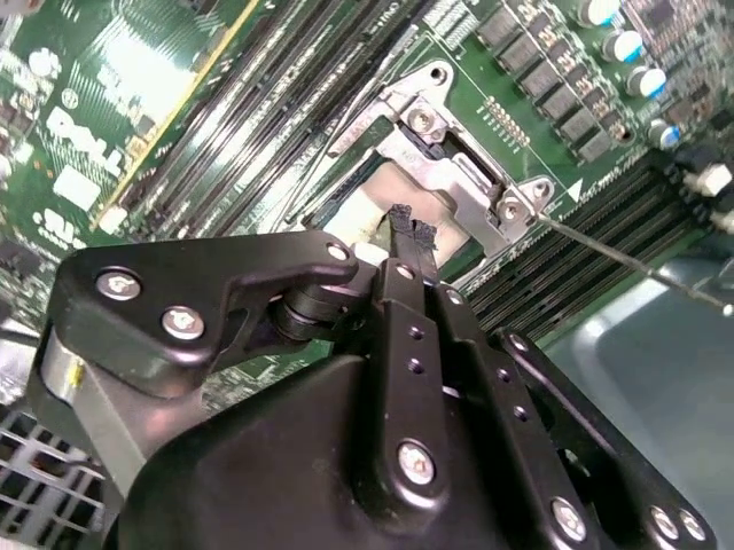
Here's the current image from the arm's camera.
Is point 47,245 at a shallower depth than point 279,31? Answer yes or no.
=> No
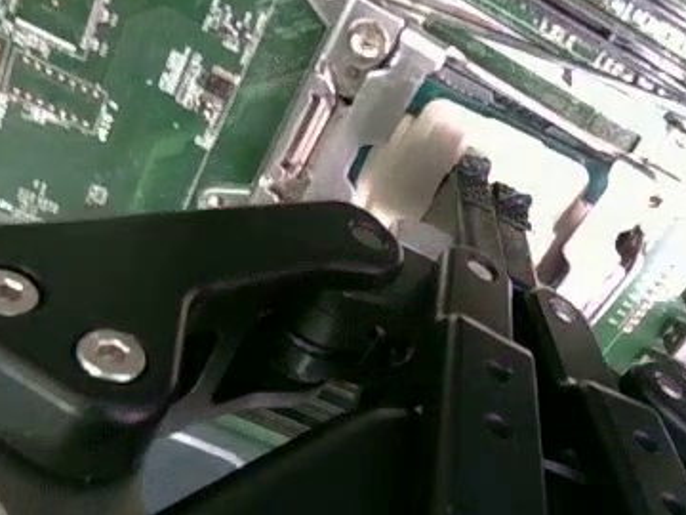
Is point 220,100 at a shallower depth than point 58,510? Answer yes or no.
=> No
